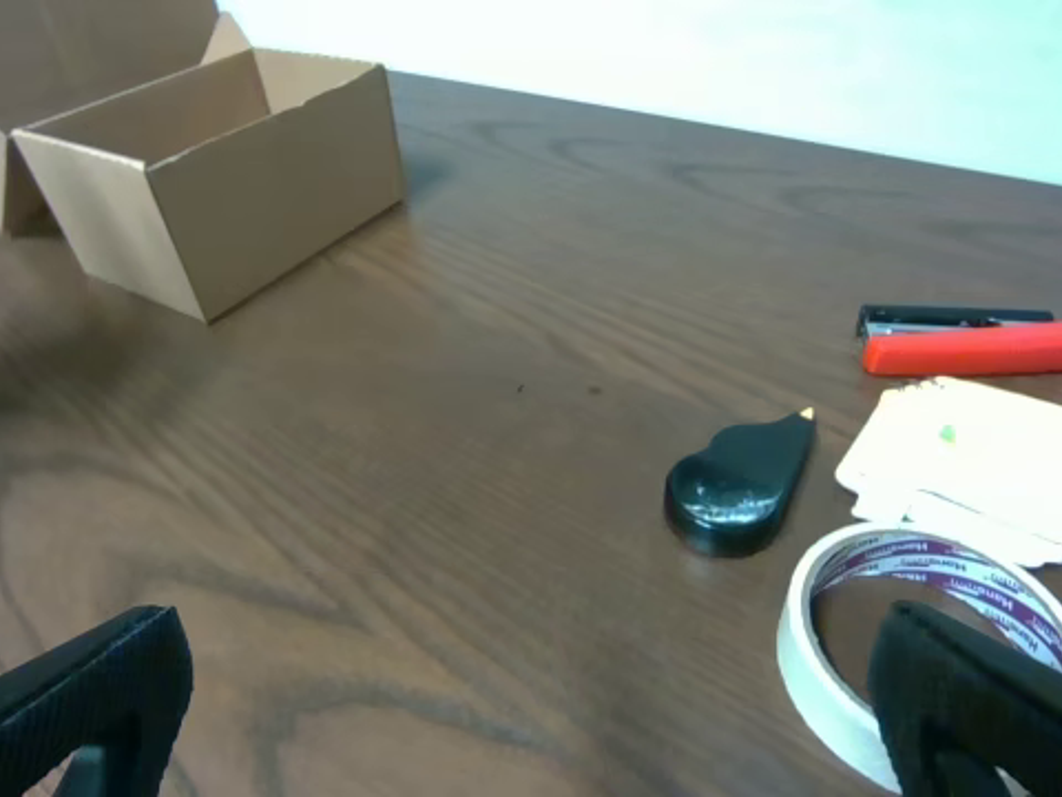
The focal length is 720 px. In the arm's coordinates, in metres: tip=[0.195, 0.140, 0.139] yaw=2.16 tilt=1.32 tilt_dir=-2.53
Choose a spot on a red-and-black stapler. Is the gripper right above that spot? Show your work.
Red-and-black stapler: at (974, 339)
Going straight down, the gripper lands: below the picture
Gap right in the picture ≈ 0.205 m
Gap up in the picture ≈ 0.236 m
Picture right, in the arm's axes = (cos(yaw), sin(yaw)) = (cos(2.16), sin(2.16)) = (-0.556, 0.831)
Picture up, in the arm's axes = (-sin(yaw), cos(yaw)) = (-0.831, -0.556)
Move = gap right × picture right + gap up × picture up = 0.205 × (-0.556, 0.831) + 0.236 × (-0.831, -0.556) = (-0.310, 0.039) m
Goal = tip + move = (0.195, 0.140) + (-0.310, 0.039) = (-0.115, 0.179) m
Distance to move = √((-0.310)² + 0.039²) = 0.312 m
Lined up (within 0.02 m)? 0.312 ≥ 0.02, so no
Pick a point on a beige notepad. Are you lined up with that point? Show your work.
Beige notepad: at (974, 452)
Going straight down, the gripper lands: below the picture
Gap right in the picture ≈ 0.175 m
Gap up in the picture ≈ 0.166 m
Picture right, in the arm's axes = (cos(yaw), sin(yaw)) = (cos(2.16), sin(2.16)) = (-0.556, 0.831)
Picture up, in the arm's axes = (-sin(yaw), cos(yaw)) = (-0.831, -0.556)
Move = gap right × picture right + gap up × picture up = 0.175 × (-0.556, 0.831) + 0.166 × (-0.831, -0.556) = (-0.235, 0.053) m
Goal = tip + move = (0.195, 0.140) + (-0.235, 0.053) = (-0.040, 0.193) m
Distance to move = √((-0.235)² + 0.053²) = 0.241 m
Lined up (within 0.02 m)? 0.241 ≥ 0.02, so no
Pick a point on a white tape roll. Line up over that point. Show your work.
White tape roll: at (826, 687)
Going straight down, the gripper lands: below the picture
Gap right in the picture ≈ 0.081 m
Gap up in the picture ≈ 0.062 m
Picture right, in the arm's axes = (cos(yaw), sin(yaw)) = (cos(2.16), sin(2.16)) = (-0.556, 0.831)
Picture up, in the arm's axes = (-sin(yaw), cos(yaw)) = (-0.831, -0.556)
Move = gap right × picture right + gap up × picture up = 0.081 × (-0.556, 0.831) + 0.062 × (-0.831, -0.556) = (-0.097, 0.033) m
Goal = tip + move = (0.195, 0.140) + (-0.097, 0.033) = (0.098, 0.173) m
Distance to move = √((-0.097)² + 0.033²) = 0.102 m
Lined up already (within 0.02 m)? 0.102 ≥ 0.02, so no
